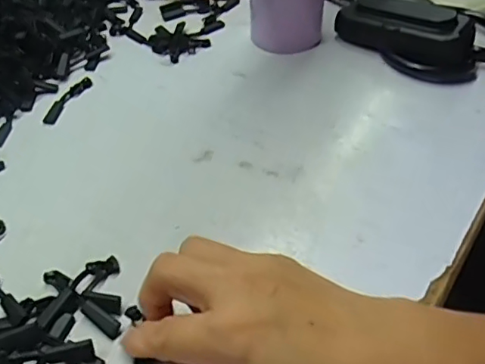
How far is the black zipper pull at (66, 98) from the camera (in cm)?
44.8
